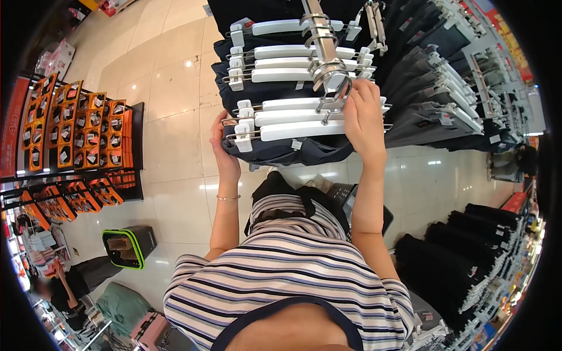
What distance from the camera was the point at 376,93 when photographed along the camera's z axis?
0.769ft

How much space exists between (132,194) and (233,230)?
171.0 cm

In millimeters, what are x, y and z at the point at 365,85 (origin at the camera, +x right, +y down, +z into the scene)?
(141, -144, 237)

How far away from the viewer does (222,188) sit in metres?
0.353

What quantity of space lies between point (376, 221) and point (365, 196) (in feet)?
0.209

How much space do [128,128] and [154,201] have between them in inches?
33.12

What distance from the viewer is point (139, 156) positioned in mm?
1485

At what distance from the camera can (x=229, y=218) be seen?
38.3 centimetres

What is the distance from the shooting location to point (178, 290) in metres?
0.168

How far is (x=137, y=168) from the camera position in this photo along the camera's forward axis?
146.8 cm

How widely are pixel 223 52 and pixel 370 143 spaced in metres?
0.333

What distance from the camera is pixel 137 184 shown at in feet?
4.755

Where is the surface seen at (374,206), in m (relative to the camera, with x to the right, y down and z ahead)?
(0.188, 0.059, 0.305)

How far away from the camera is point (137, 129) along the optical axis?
148.3 centimetres

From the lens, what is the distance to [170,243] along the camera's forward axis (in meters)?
1.510

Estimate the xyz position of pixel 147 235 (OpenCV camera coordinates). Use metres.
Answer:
(-1.287, 0.600, 1.387)
